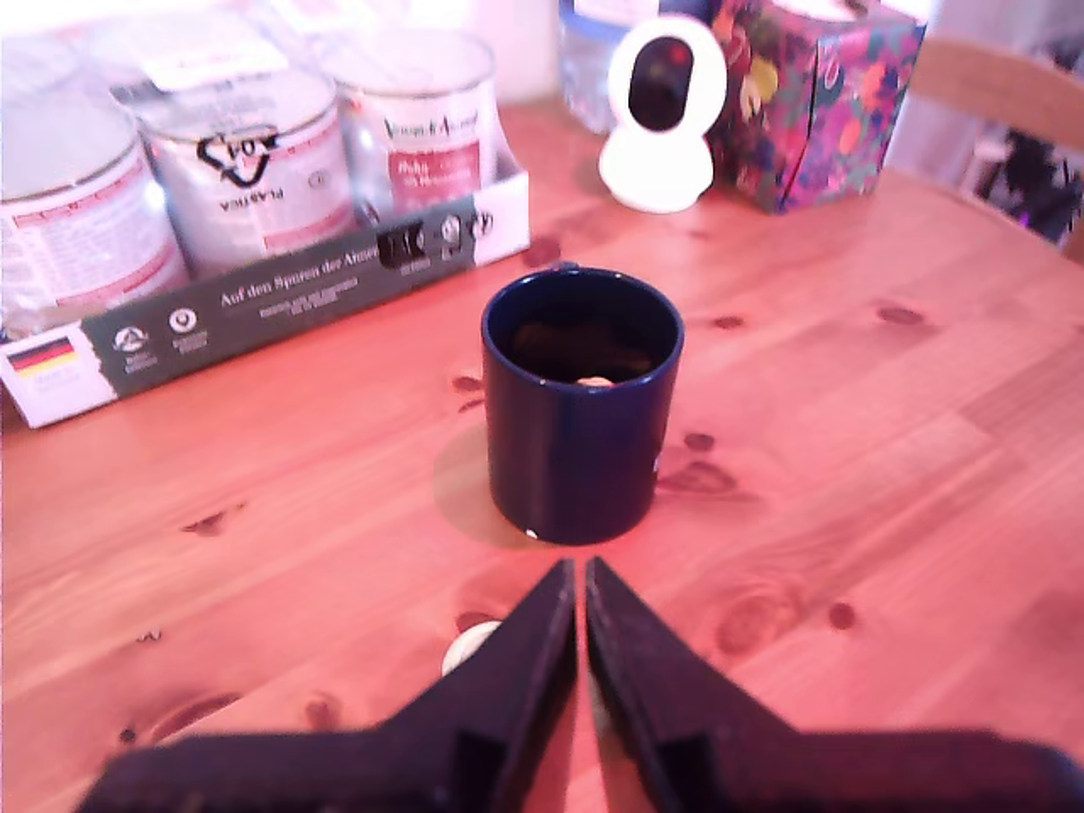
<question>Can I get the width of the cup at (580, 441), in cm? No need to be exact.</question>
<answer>8</answer>
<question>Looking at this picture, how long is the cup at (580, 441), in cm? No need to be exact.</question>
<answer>12</answer>
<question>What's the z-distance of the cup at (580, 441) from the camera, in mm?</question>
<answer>304</answer>
